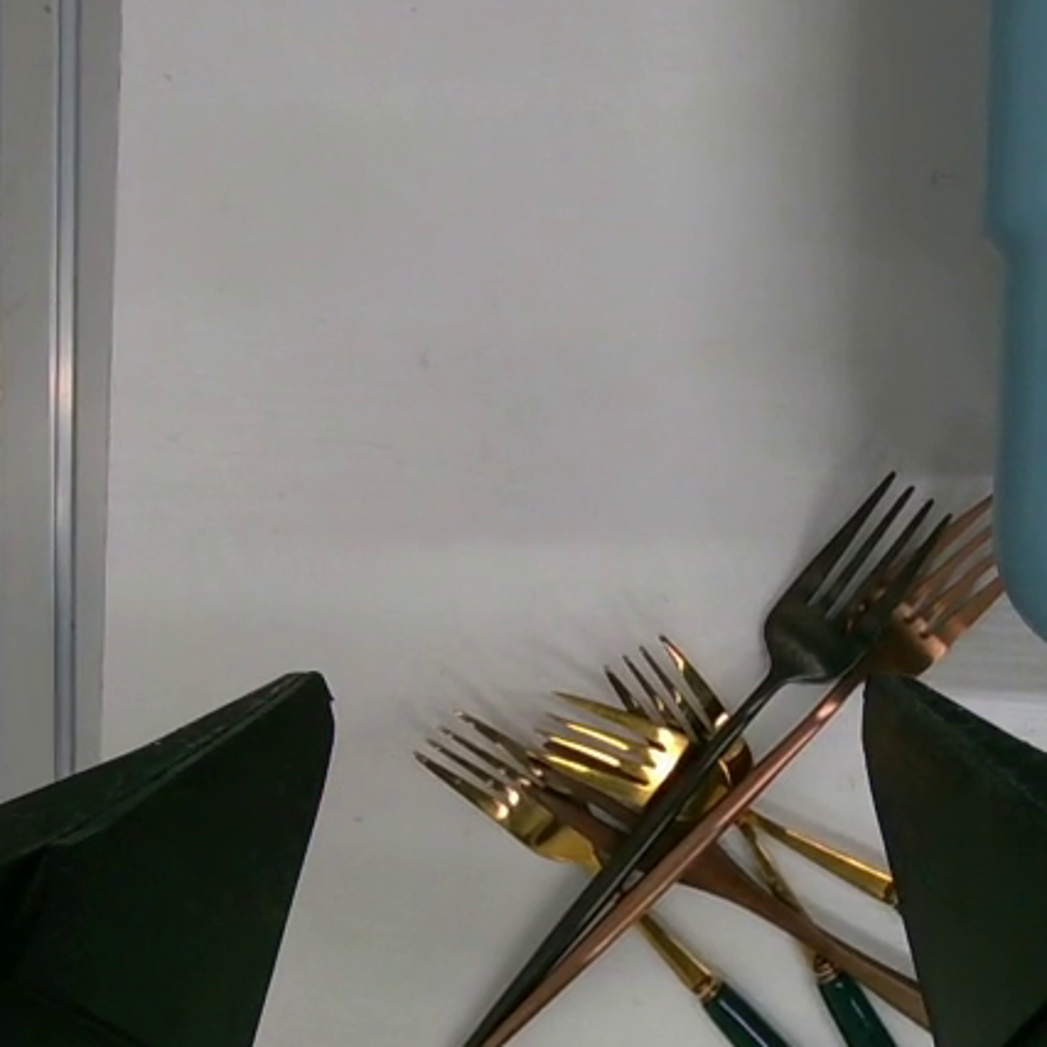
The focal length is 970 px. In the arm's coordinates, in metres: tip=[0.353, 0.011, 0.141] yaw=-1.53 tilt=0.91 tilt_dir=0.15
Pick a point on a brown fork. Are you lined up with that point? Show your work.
Brown fork: at (945, 600)
Where the gripper would land if lowered vertically: (669, 649)
Gap right in the image ≈ 0.075 m
Gap up in the image ≈ 0.013 m
Image right, in the arm's axes = (cos(yaw), sin(yaw)) = (cos(-1.53), sin(-1.53)) = (0.041, -0.999)
Image up, in the arm's axes = (-sin(yaw), cos(yaw)) = (0.999, 0.041)
Move = gap right × image right + gap up × image up = 0.075 × (0.041, -0.999) + 0.013 × (0.999, 0.041) = (0.016, -0.074) m
Goal = tip + move = (0.353, 0.011) + (0.016, -0.074) = (0.369, -0.063) m
Distance to move = √(0.016² + (-0.074)²) = 0.076 m
Lined up (within 0.02 m)? 0.076 ≥ 0.02, so no
